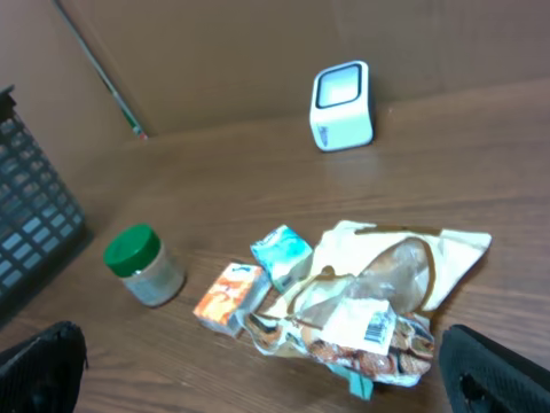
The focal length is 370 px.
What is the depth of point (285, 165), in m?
0.612
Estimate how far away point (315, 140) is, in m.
0.580
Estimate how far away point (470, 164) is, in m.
0.434
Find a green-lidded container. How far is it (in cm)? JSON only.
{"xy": [136, 257], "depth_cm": 41.9}
